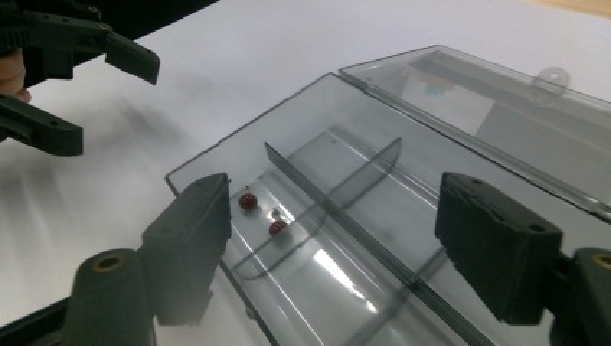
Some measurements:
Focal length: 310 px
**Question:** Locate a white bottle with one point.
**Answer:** Not in this picture

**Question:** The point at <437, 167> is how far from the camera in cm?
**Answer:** Approximately 18.1 cm

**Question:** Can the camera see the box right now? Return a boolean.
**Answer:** True

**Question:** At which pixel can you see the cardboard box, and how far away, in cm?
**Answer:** Not in this picture

